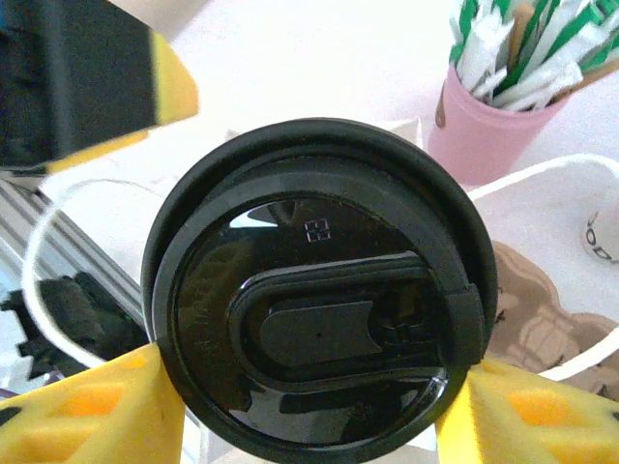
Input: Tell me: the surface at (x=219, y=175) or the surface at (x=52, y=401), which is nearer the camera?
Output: The surface at (x=52, y=401).
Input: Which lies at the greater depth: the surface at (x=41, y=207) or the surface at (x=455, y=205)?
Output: The surface at (x=41, y=207).
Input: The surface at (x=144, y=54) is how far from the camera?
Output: Around 0.140 metres.
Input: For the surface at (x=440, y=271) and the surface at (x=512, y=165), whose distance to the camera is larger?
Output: The surface at (x=512, y=165).
